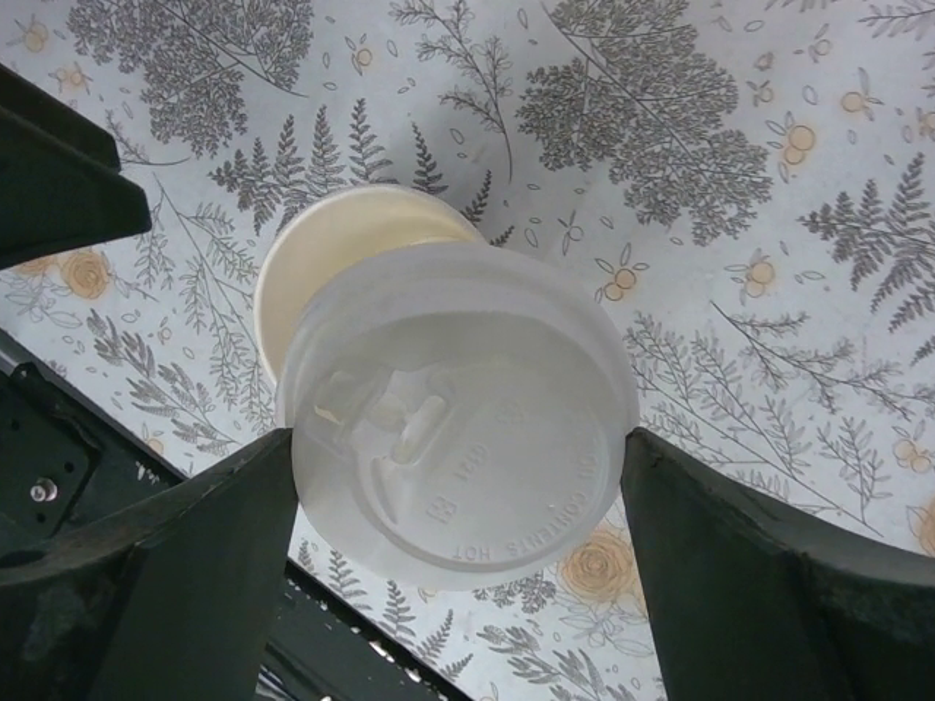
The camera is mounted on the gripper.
Question: How far away from the fingertips is the white plastic lid at column 459, row 393?
Answer: 0.6 inches.

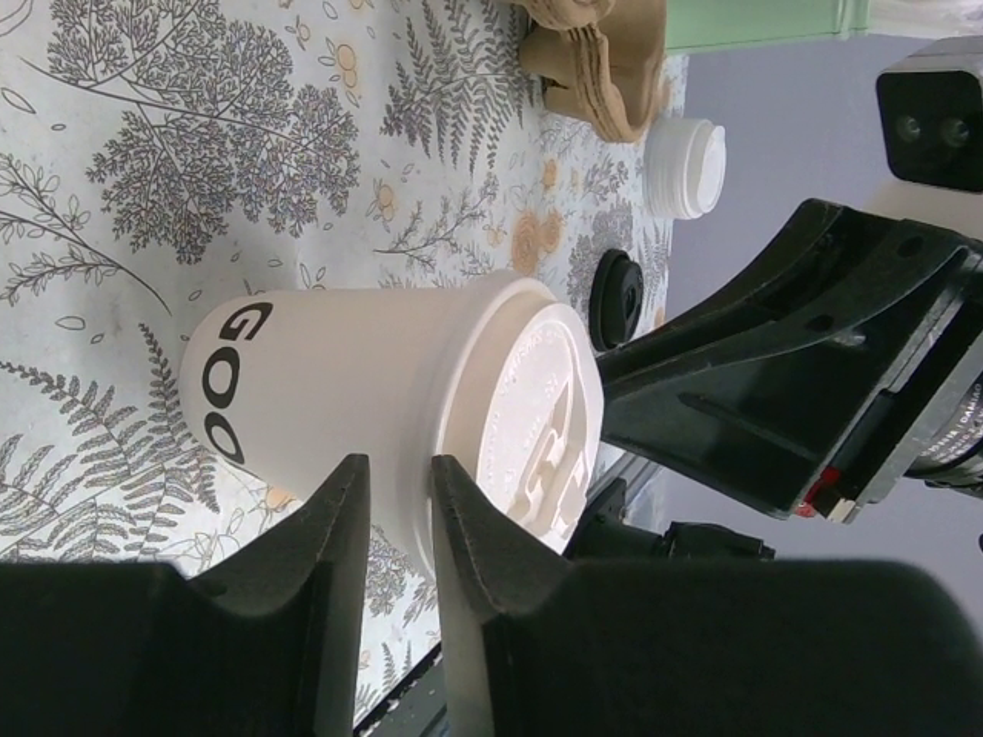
Question: How far away from the fingertips is the cup at column 397, row 375?
a: 0.4 inches
b: 0.9 inches
Answer: b

